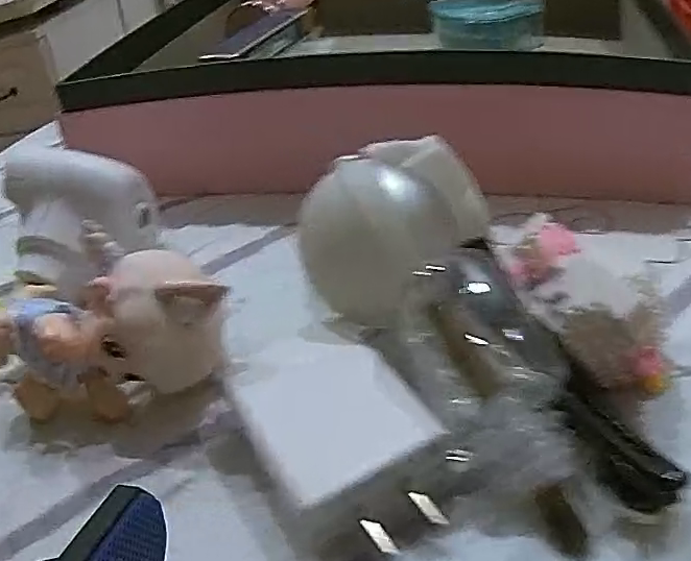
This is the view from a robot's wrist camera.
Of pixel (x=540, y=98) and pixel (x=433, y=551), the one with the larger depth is pixel (x=540, y=98).
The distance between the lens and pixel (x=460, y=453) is 14.0 cm.
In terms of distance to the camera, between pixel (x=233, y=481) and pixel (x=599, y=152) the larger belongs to pixel (x=599, y=152).
